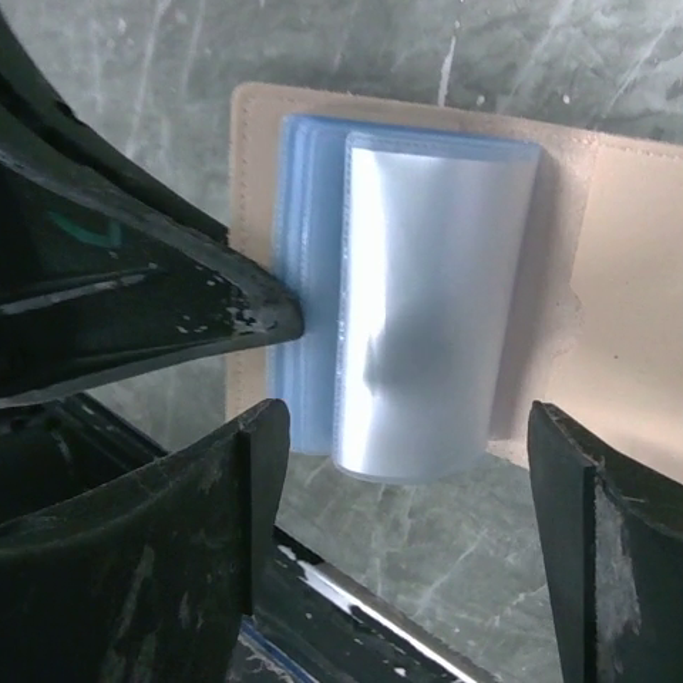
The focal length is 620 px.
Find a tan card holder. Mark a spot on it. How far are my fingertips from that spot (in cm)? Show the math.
Where the fingertips would meet: at (407, 416), depth: about 14.9 cm
Tan card holder: at (682, 238), depth: about 16.6 cm
Ahead = object depth - fingertip depth = 16.6 - 14.9 = 1.7 cm
Right of the fingertips: about 7.4 cm
Down from the fingertips: about -4.6 cm
Distance = sqrt(ahead^2 + right^2 + down^2) = sqrt(1.7^2 + 7.4^2 + (-4.6)^2) = 8.9 cm
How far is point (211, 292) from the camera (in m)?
0.16
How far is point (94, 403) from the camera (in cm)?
38.0
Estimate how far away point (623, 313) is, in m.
0.18
